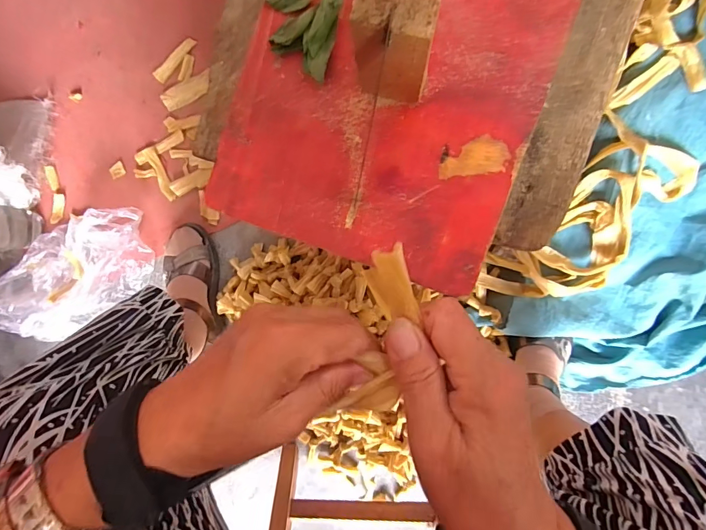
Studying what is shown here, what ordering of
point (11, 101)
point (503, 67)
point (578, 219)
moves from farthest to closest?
1. point (11, 101)
2. point (578, 219)
3. point (503, 67)

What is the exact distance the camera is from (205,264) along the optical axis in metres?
0.658

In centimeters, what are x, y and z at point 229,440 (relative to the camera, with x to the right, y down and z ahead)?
(-5.7, 8.0, 18.2)

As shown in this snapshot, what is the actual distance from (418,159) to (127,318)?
1.159ft

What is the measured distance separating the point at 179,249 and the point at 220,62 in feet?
1.525

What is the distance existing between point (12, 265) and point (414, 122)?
0.812 metres

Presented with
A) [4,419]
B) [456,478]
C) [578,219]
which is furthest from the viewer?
[578,219]

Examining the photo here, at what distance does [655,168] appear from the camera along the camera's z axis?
53.4 centimetres

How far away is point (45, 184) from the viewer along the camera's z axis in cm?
69.0

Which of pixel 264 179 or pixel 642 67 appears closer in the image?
pixel 264 179

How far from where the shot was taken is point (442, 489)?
0.176 meters

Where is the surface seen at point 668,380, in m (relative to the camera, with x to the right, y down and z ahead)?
(0.497, 0.182, 0.645)

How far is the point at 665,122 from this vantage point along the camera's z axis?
1.635ft

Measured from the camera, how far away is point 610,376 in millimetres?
648

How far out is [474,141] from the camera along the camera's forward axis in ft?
0.738

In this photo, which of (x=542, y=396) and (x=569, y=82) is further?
(x=542, y=396)

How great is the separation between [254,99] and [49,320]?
61.2 cm

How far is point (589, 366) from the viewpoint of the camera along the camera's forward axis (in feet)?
2.115

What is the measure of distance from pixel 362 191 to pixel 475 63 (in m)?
0.093

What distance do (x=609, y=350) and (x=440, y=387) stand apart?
22.66 inches

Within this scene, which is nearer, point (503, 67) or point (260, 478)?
point (503, 67)

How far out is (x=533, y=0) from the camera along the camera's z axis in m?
0.217

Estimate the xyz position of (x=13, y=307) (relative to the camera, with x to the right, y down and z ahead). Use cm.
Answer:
(-56.0, 7.0, 64.5)
